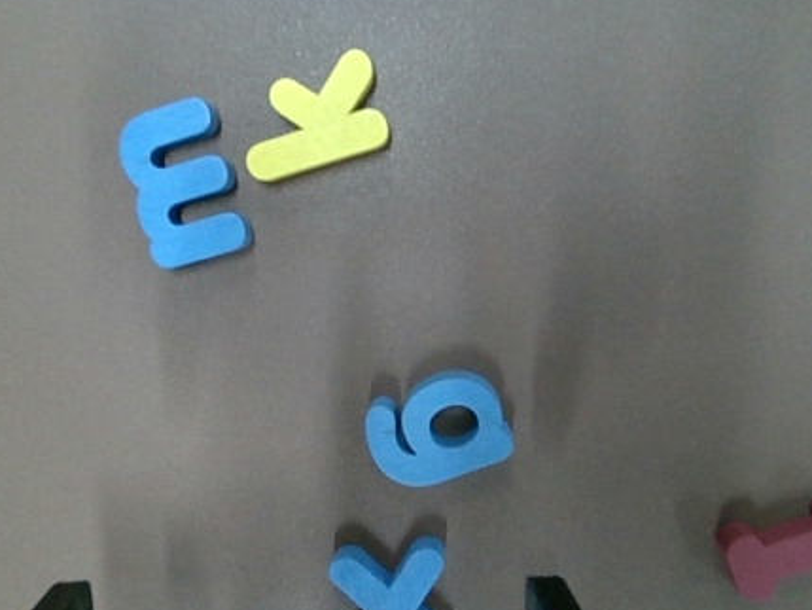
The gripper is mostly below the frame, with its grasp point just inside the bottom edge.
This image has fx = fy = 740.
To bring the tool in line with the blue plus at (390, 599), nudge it right.
